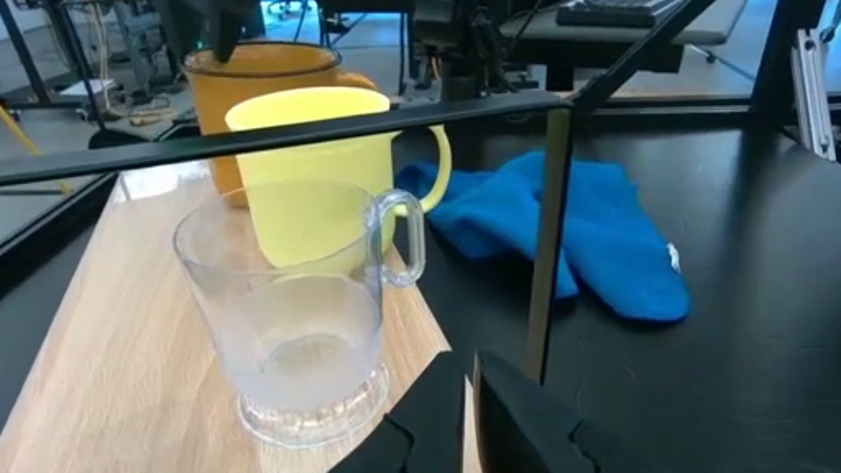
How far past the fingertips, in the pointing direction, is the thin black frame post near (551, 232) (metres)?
0.035 metres

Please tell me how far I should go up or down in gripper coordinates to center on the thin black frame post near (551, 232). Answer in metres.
0.022 metres up

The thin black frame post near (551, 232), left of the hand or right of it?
right

